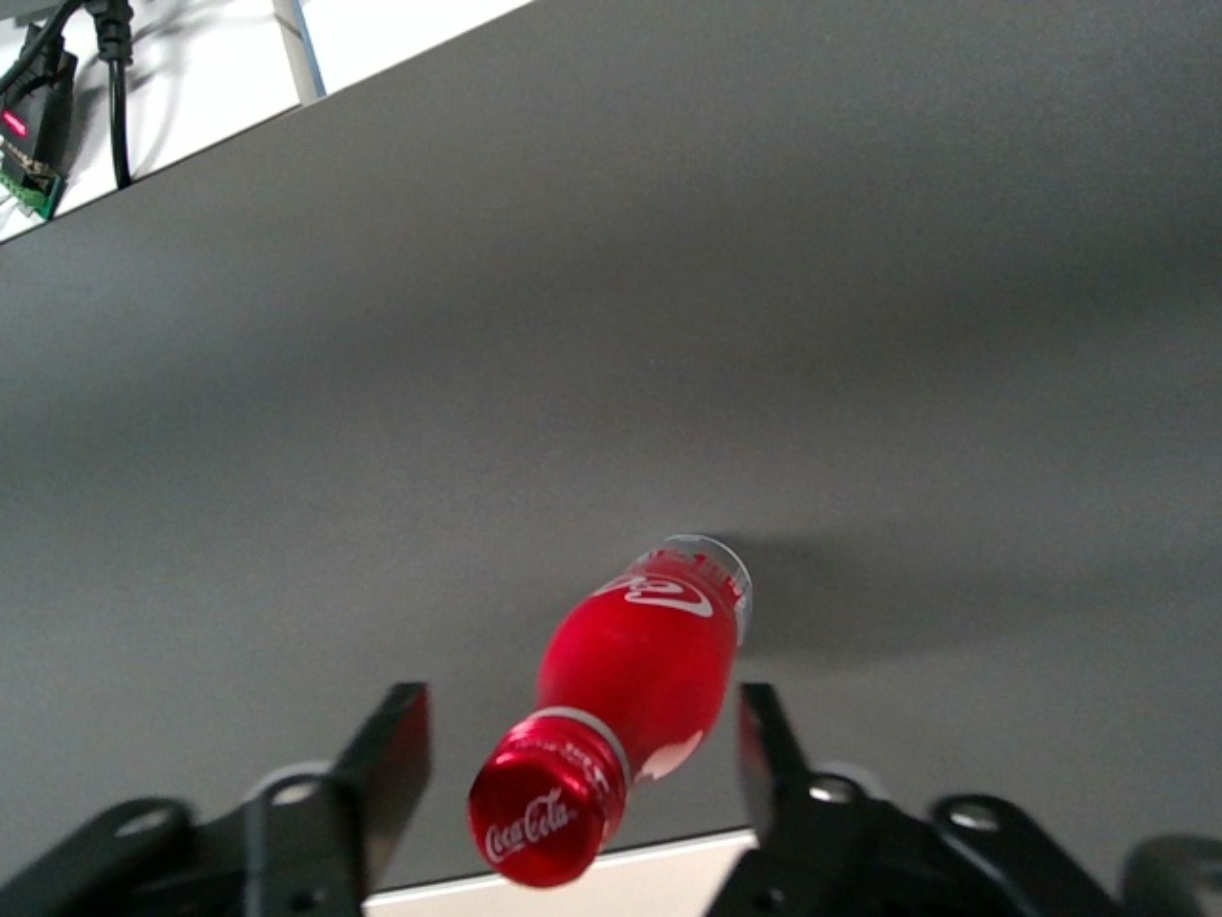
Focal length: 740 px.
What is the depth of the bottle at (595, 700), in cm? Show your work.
Real span ~ 4.0 cm
Edges: (540, 671), (691, 752)
Apparent span = sqrt((691 - 540)**2 + (752 - 671)**2) = 171 px
Depth = focal length * real span / apparent span = 740 * 4.0 / 171 = 17.3 cm
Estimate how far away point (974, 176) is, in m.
0.278
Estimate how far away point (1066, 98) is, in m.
0.270
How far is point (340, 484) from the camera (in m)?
0.343
